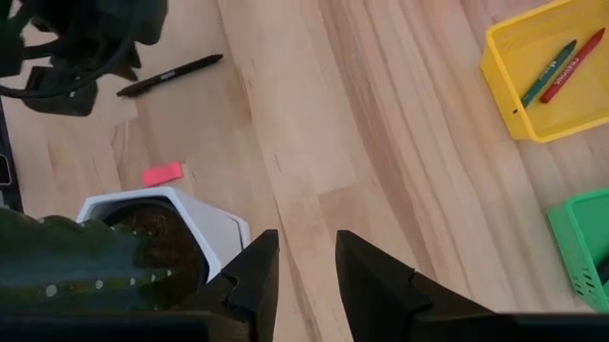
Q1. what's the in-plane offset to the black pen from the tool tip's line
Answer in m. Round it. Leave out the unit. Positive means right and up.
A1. -0.19, 0.03

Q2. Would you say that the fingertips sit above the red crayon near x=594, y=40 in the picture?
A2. No.

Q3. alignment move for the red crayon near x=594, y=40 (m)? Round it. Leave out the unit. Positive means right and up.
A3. 0.30, 0.08

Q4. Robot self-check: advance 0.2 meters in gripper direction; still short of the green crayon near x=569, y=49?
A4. Yes.

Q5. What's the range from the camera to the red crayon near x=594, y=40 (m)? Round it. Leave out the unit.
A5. 0.32

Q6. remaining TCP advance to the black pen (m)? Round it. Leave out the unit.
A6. 0.34

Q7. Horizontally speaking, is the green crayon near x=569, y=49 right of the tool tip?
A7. Yes.

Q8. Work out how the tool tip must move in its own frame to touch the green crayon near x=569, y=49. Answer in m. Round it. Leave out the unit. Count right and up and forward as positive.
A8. 0.28, 0.07, 0.26

